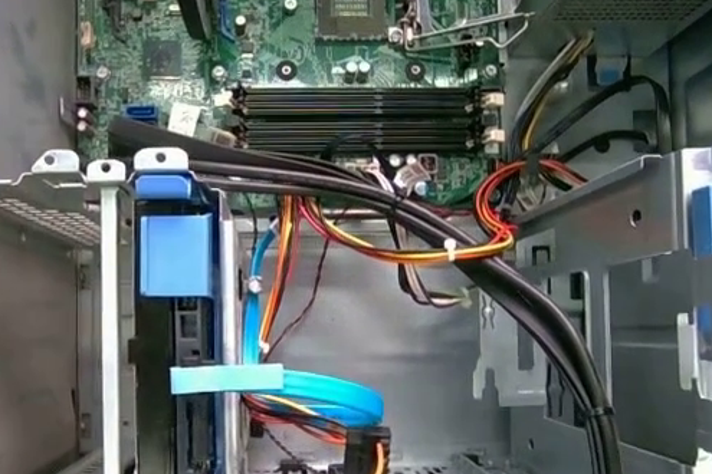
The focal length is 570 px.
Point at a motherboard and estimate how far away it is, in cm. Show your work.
Position in the image: (271, 59)
Edge pixels: (78, 86), (499, 86)
Span in the image = 499 - 78 = 421 px
Real span ~ 24.1 cm
Depth = focal length * real span / span in the image = 570 * 24.1 / 421 = 32.6 cm
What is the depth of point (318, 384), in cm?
17.6
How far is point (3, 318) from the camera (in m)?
0.239
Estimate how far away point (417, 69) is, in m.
0.328
